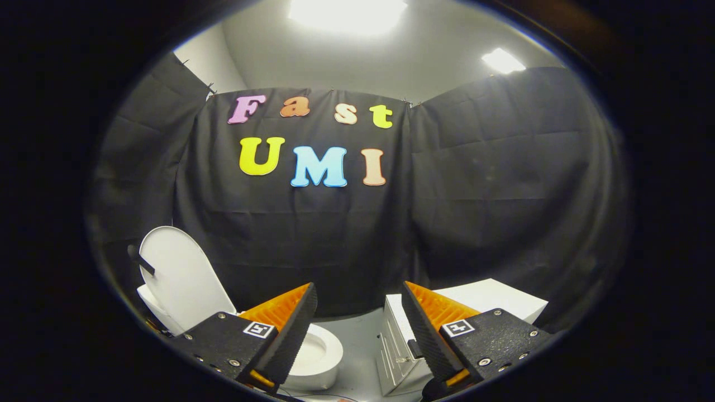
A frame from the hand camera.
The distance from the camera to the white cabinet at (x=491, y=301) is 0.412 meters.
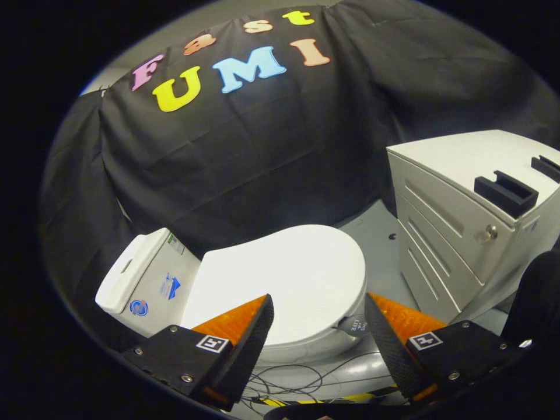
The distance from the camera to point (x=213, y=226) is 1.131 meters.
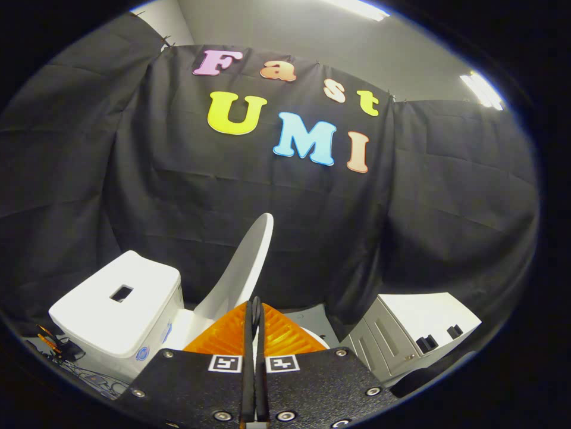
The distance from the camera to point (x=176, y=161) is 0.878 meters.
